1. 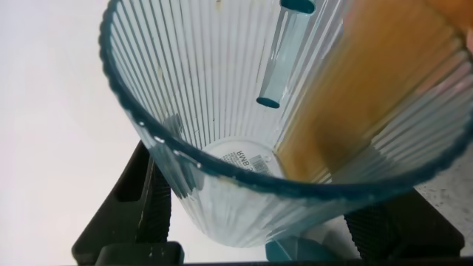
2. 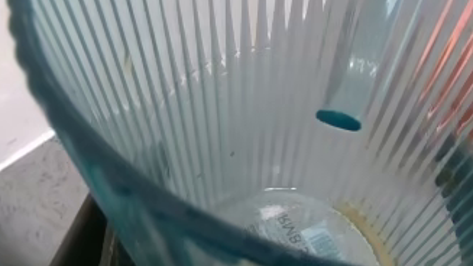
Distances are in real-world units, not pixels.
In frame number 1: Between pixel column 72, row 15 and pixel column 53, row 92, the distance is eleven centimetres.
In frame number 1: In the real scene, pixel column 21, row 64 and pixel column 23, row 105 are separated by six centimetres, point to point.
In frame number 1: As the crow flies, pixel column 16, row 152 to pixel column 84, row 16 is twenty-two centimetres.
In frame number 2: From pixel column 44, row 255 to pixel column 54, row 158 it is eight centimetres.
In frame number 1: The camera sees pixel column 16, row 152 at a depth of thirty-four centimetres.
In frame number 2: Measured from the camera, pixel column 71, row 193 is thirty-five centimetres away.
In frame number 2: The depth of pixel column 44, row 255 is thirty-three centimetres.
